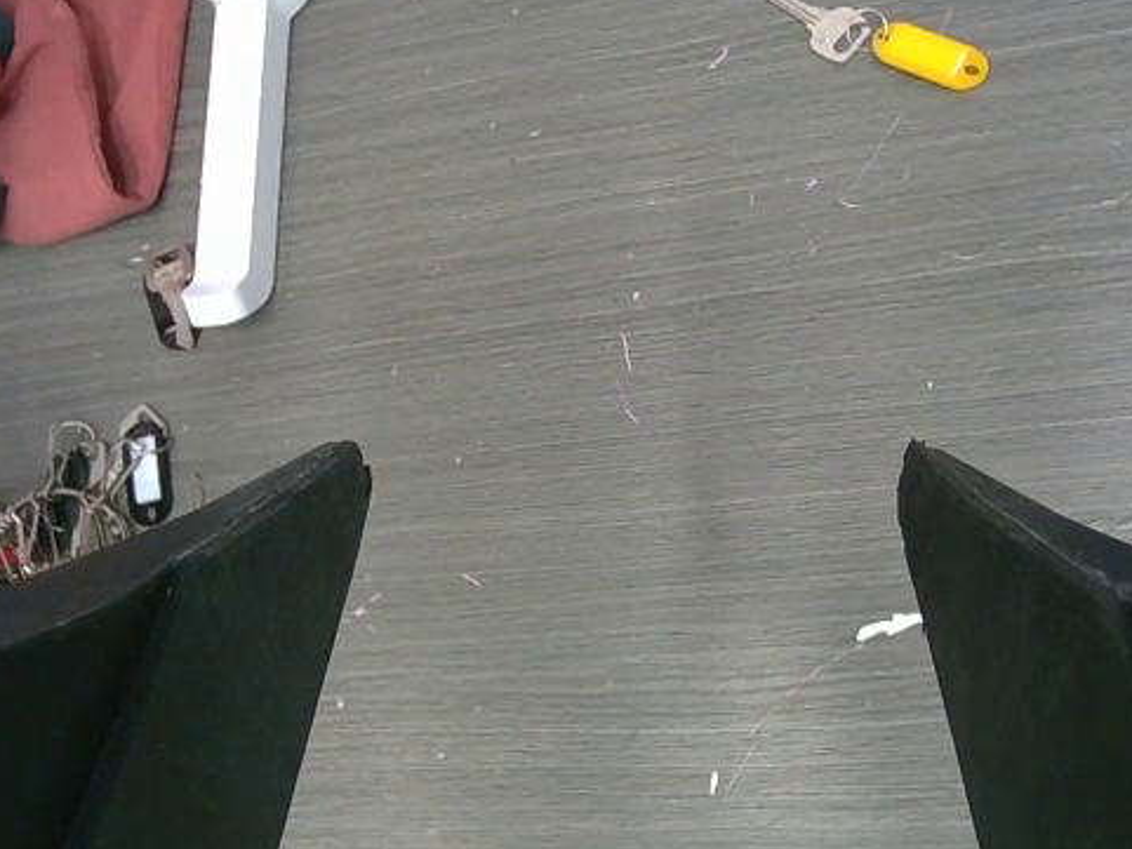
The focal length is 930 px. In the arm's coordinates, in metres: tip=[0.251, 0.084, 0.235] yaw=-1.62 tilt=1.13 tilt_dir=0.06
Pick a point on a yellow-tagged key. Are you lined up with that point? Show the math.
Yellow-tagged key: at (902, 43)
Spot straight below the gripper: (766, 534)
Gap right in the picture: about 0.065 m
Gap up in the picture: about 0.199 m
Picture right, in the arm's axes = (cos(yaw), sin(yaw)) = (cos(-1.62), sin(-1.62)) = (-0.049, -0.999)
Picture up, in the arm's axes = (-sin(yaw), cos(yaw)) = (0.999, -0.049)
Move = gap right * picture right + gap up * picture up = 0.065 * (-0.049, -0.999) + 0.199 * (0.999, -0.049) = (0.196, -0.075) m
Target = tip + move = (0.251, 0.084) + (0.196, -0.075) = (0.447, 0.009) m
Distance to move = sqrt(0.196^2 + (-0.075)^2) = 0.210 m
Lined up (within 0.02 m)? 0.210 >= 0.02, so no
